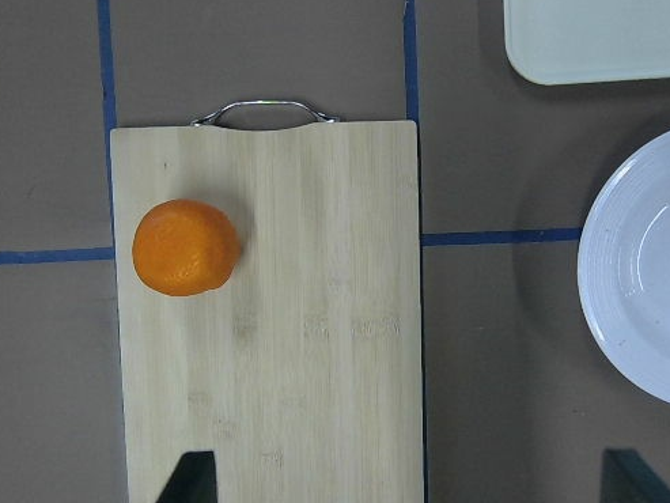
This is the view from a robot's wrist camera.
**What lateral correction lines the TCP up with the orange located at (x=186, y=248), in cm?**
Probably 12.9 centimetres to the left.

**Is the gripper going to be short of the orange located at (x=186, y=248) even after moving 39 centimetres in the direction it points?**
no

